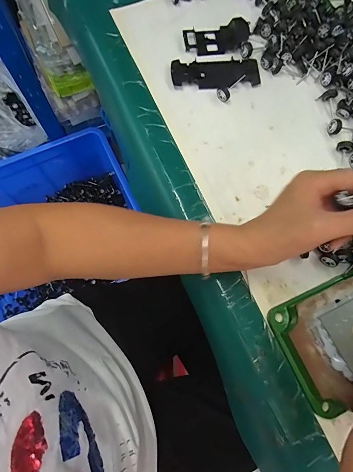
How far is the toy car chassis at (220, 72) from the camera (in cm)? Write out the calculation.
Opposite edges: (171, 75), (259, 74)
True size ≈ 12.6 cm
Apparent size = sqrt((259 - 171)^2 + (75 - 74)^2) = 88 px
Focal length ≈ 310 px
Distance from the camera = focal length * true size / apparent size = 310 * 12.6 / 88 = 44.4 cm
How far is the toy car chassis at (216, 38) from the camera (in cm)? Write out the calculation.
Opposite edges: (185, 46), (250, 31)
True size ≈ 9.8 cm
Apparent size = sqrt((250 - 185)^2 + (46 - 31)^2) = 67 px
Distance from the camera = focal length * true size / apparent size = 310 * 9.8 / 67 = 45.3 cm
